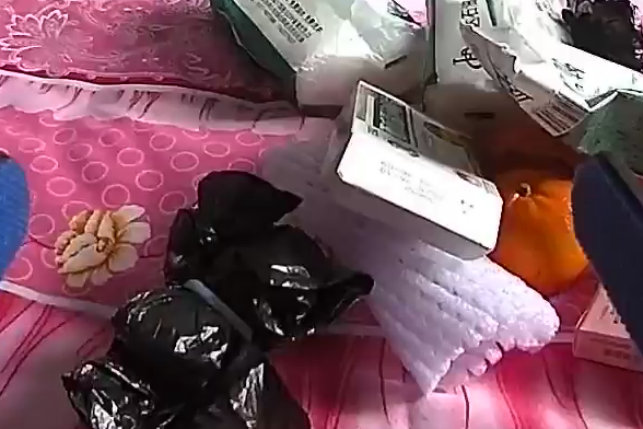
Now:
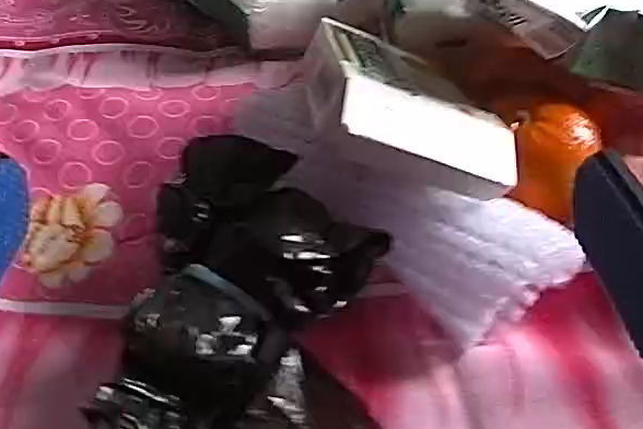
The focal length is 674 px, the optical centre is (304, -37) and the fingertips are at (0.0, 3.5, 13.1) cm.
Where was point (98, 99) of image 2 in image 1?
[150, 132]
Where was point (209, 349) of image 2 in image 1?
[183, 349]
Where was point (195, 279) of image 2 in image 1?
[190, 291]
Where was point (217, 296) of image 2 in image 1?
[204, 308]
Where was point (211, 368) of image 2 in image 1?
[183, 366]
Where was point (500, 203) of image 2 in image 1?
[481, 263]
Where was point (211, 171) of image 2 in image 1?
[221, 202]
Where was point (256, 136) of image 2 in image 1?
[268, 177]
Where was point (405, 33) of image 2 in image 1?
[434, 101]
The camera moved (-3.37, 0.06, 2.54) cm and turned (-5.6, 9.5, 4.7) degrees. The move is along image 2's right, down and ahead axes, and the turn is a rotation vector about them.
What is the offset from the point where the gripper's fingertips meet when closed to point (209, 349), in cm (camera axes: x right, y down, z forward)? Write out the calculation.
Same point in image 1: (183, 349)
Lens distortion: noticeable, but triangulation still works here
Corrected for the turn = (183, 349) rotated by (5.6, -9.5, -4.7) degrees = (102, 292)
Parallax in x = 102 − 209 = -107 px
Pixels from centre = 102 − 304 = -202 px
Depth = (focal length × move right − pixels from centre × move ahead) ÷ parallax = (674 × (-3.37) − (-202) × 2.54) ÷ (-107) = (-2271.38 − (-513.08)) ÷ (-107) = -1758.3 ÷ (-107) = 16.4 cm
Right of the camera ≈ -2.6 cm
Down from the camera ≈ 10.7 cm
Offset = (right, down, depth) − fingertips = (-2.6, 10.7, 16.4) − (0.0, 3.5, 13.1) = (-2.6, 7.2, 3.3) cm
Is that point where the fingertips would close? no
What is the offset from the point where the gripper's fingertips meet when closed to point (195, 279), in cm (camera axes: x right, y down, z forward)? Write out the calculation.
Same point in image 1: (190, 291)
Lens distortion: noticeable, but triangulation still works here
Corrected for the turn = (190, 291) rotated by (5.6, -9.5, -4.7) degrees = (103, 236)
Parallax in x = 103 − 195 = -92 px
Pixels from centre = 103 − 304 = -201 px
Depth = (focal length × move right − pixels from centre × move ahead) ÷ parallax = (674 × (-3.37) − (-201) × 2.54) ÷ (-92) = (-2271.38 − (-510.54)) ÷ (-92) = -1760.84 ÷ (-92) = 19.1 cm
Right of the camera ≈ -3.4 cm
Down from the camera ≈ 9.8 cm
Offset = (right, down, depth) − fingertips = (-3.4, 9.8, 19.1) − (0.0, 3.5, 13.1) = (-3.4, 6.3, 6.0) cm
Is that point where the fingertips would close? no
